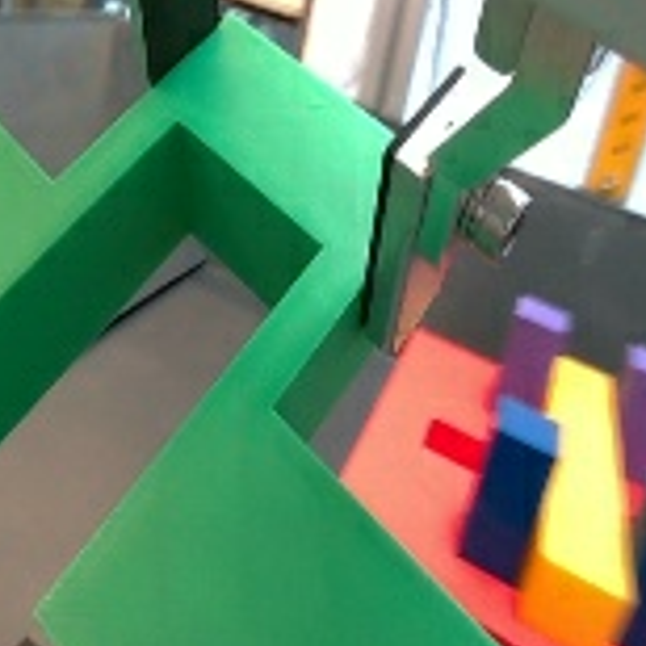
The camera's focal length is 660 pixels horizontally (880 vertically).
Prompt: How far away does point <73, 492> sit from the point where this was shot? Use a full sentence.
Response: The photo places point <73, 492> at a depth of 14.4 inches.

Prompt: does the camera sit more than 10 inches from point <203, 111>
Response: No.

Prompt: Which one is closer to the lens, point <241, 320> or point <174, 65>, in this image? Use a full sentence.
Response: Point <241, 320> and point <174, 65> differ in depth, and the closer of them is point <174, 65>.

